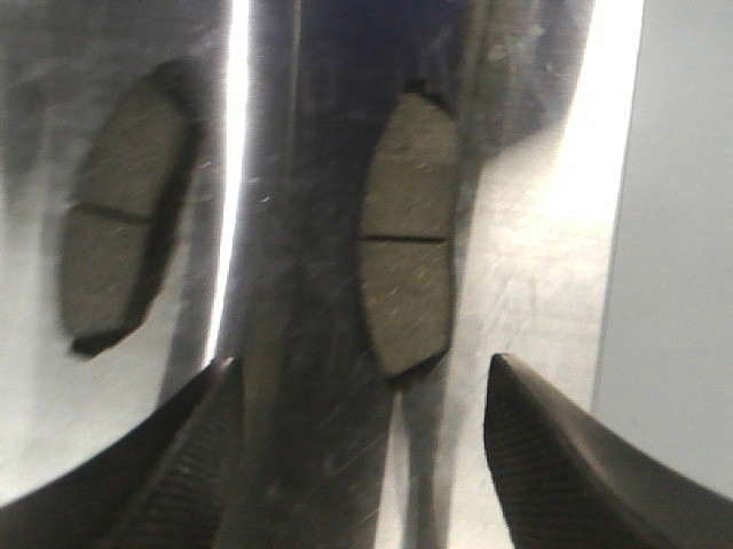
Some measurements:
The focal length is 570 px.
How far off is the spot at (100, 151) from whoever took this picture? Approximately 0.228 m
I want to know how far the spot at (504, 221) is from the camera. Approximately 0.219 m
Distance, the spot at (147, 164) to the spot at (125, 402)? Approximately 0.095 m
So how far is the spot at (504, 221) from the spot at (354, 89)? Approximately 0.078 m
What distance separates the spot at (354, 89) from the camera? Approximately 0.226 m
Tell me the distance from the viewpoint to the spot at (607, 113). Approximately 0.217 m
